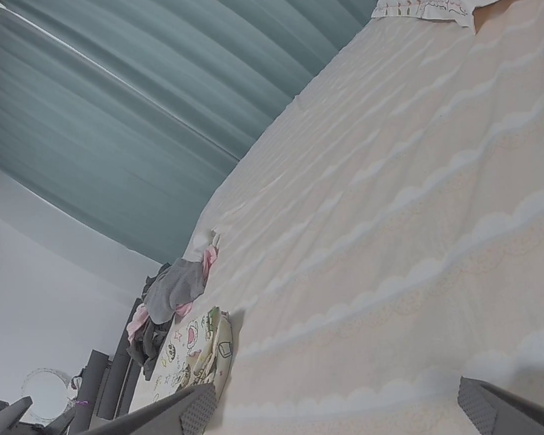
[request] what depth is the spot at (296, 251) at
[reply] ~32.6 cm
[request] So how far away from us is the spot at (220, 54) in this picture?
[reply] ~141.6 cm
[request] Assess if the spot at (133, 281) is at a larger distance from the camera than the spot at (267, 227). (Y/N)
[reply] Y
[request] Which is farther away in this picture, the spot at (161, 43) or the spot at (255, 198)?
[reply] The spot at (161, 43)
